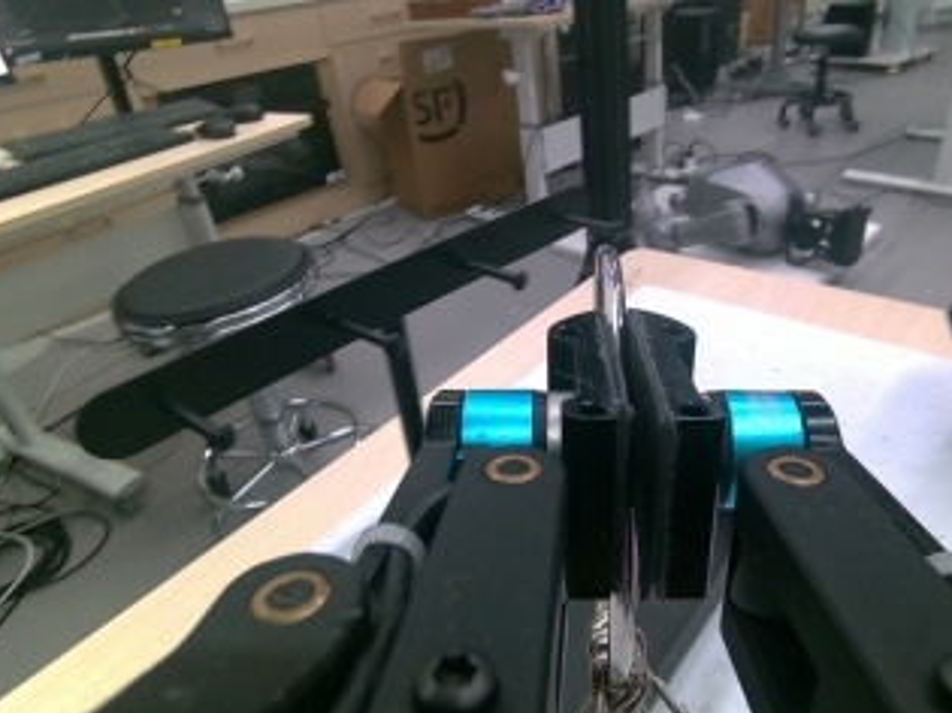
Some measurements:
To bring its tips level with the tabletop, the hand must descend 9 inches.
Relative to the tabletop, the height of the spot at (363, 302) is 7 inches.
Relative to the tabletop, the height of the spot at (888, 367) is 0 inches.
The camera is 12 inches above the tabletop.
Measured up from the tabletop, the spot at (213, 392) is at 7 inches.
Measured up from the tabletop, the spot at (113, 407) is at 7 inches.
